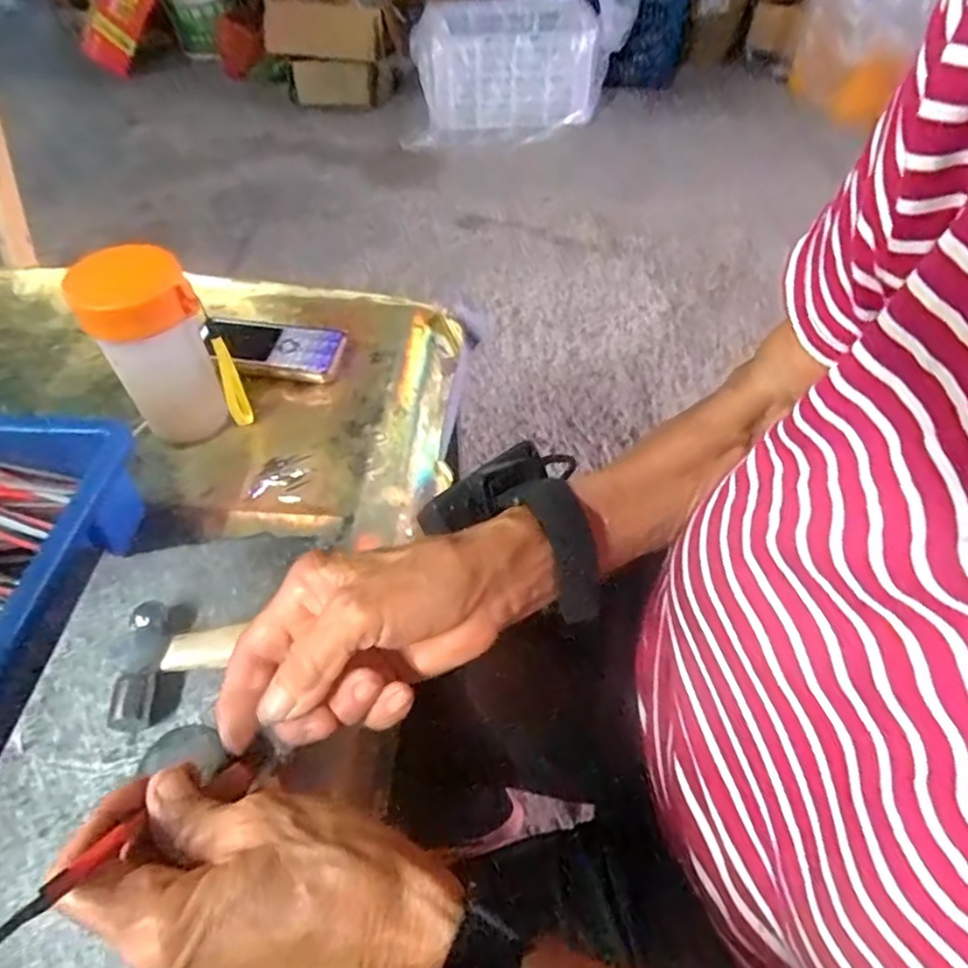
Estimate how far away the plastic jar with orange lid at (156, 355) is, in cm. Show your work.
Endpoints: (100, 249), (212, 437)
Physical span ≈ 15.2 cm
Span in pixels = sqrt((212 - 100)^2 + (437 - 249)^2) = 219 px
Focal length ≈ 660 px
Depth = focal length * physical span / span in pixels = 660 * 15.2 / 219 = 45.8 cm
